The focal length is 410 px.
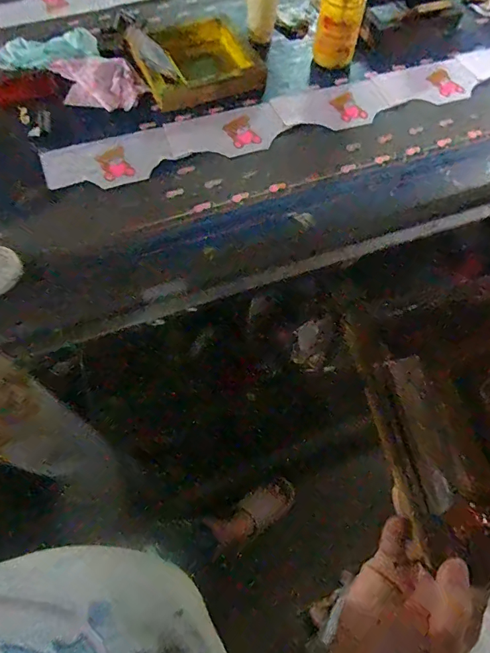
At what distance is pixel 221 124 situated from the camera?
2.927 feet

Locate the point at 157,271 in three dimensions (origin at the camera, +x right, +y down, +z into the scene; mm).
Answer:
(-149, -93, 697)

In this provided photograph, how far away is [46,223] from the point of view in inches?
30.73

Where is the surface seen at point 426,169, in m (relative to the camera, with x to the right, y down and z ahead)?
(0.371, -0.321, 0.835)

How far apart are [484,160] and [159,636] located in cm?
98.3

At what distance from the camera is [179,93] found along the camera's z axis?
0.911 meters

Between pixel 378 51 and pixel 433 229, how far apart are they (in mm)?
542

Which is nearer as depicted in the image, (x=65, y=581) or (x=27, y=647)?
(x=27, y=647)

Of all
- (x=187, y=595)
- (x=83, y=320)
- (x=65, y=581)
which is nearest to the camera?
(x=65, y=581)

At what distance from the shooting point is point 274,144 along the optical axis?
2.850ft

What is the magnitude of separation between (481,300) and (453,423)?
23.2cm

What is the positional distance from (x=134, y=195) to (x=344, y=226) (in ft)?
1.353

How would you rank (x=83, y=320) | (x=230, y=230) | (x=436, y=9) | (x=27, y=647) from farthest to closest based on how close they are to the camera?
1. (x=436, y=9)
2. (x=230, y=230)
3. (x=83, y=320)
4. (x=27, y=647)

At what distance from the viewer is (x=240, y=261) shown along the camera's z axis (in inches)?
28.27

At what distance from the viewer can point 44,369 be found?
612 millimetres

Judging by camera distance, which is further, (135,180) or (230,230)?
(135,180)

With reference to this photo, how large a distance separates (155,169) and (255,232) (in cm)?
26.2

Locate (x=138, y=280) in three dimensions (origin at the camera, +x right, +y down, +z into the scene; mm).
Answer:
(-179, -77, 686)

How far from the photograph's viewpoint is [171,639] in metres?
0.364

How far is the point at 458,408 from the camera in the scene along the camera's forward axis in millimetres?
717

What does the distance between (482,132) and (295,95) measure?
41.7 cm

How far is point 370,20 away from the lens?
1.051m

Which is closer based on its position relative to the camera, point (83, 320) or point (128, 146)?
point (83, 320)
